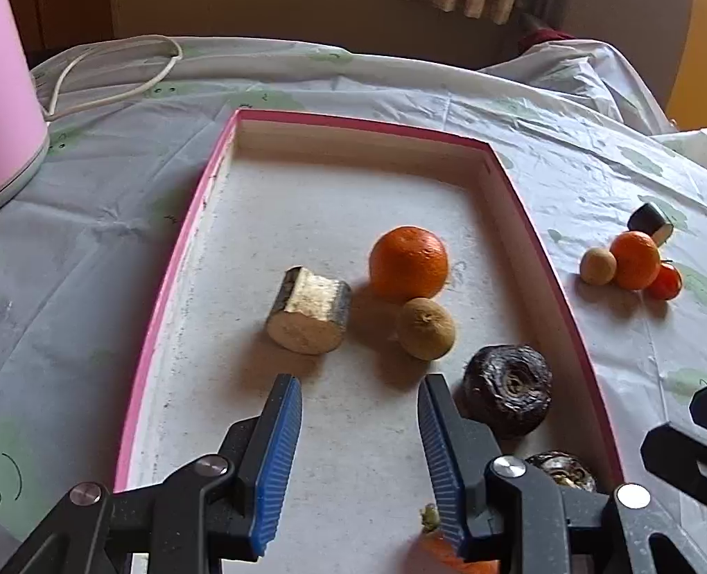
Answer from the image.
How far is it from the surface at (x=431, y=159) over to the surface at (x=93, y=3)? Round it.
About 157 centimetres, straight-line.

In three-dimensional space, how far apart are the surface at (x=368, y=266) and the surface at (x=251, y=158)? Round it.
approx 13 centimetres

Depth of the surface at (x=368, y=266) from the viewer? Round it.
The surface at (x=368, y=266) sits about 21 centimetres away.

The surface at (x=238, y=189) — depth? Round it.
About 26 centimetres.

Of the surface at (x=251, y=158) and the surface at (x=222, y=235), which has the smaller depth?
It's the surface at (x=222, y=235).

